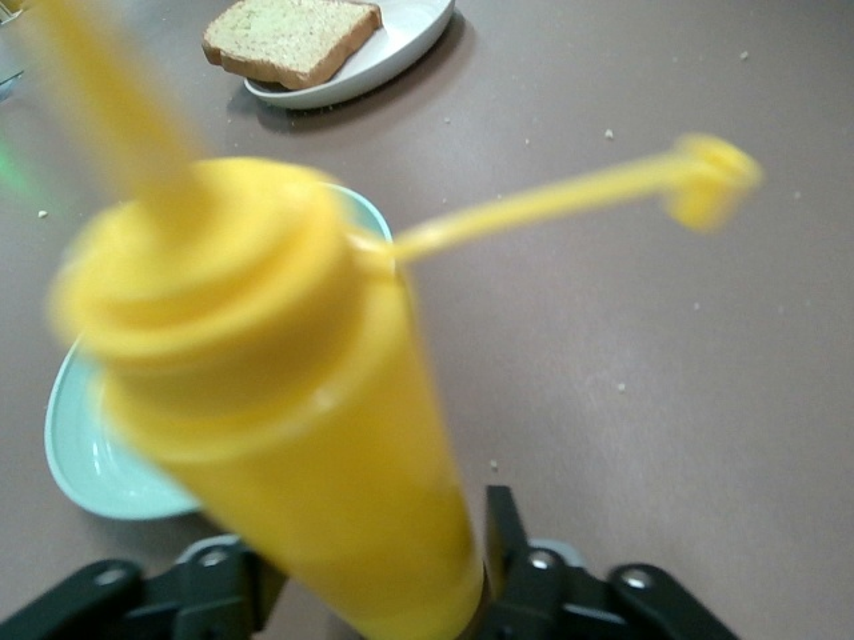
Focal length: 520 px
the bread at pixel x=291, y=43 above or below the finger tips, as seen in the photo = above
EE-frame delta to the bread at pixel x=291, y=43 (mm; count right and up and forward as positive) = -105, 266, 310
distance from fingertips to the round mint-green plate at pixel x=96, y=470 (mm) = 161
